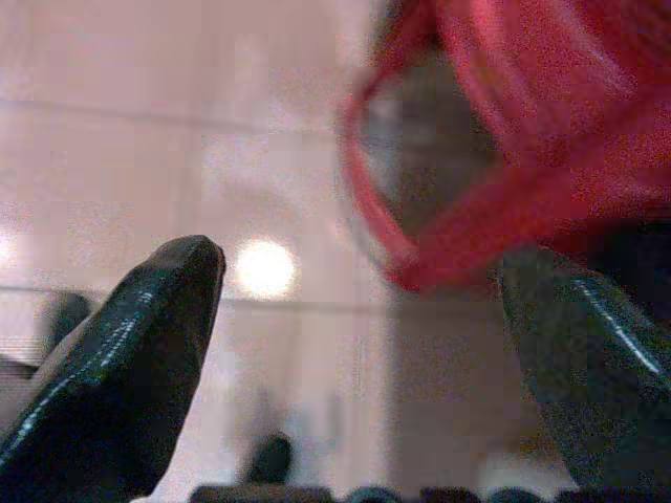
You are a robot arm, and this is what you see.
Please report the distance between the lens and the surface at (382,387). Answer in a sentence.
The image puts the surface at (382,387) at a depth of 25 in.
is the surface at (277,116) nearer to camera compared to the surface at (297,476)
Write 1 for yes and 0 for no.
0
Which is closest to the camera between the surface at (126,328) and the surface at (200,103)? Answer in a sentence.
Of the surface at (126,328) and the surface at (200,103), the shallower in depth is the surface at (126,328).
Does the surface at (364,244) fall at a range of less than 60 in from the camera? Write 1 for yes and 0 for no.
1
Taking 54 in as the threshold, is the surface at (83,220) beyond it from the camera? Write 1 for yes and 0 for no.
0
What's the as-the-crow-flies distance from the surface at (277,116) to the surface at (126,328)? Answer in a sentence.
The segment joining the surface at (277,116) and the surface at (126,328) has a length of 27 in.
